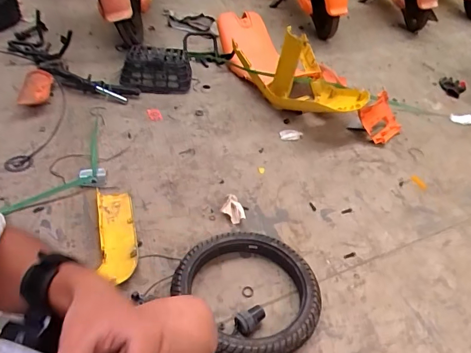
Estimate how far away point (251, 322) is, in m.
0.929
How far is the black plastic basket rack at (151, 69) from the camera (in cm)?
167.9
